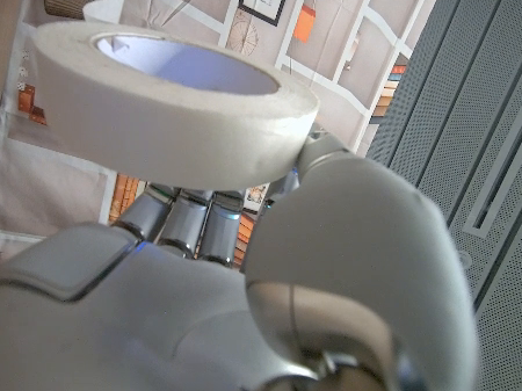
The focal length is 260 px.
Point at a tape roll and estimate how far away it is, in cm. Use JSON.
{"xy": [190, 117], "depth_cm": 7.0}
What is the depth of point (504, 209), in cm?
96.6
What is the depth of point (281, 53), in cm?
59.6
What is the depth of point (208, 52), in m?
0.144
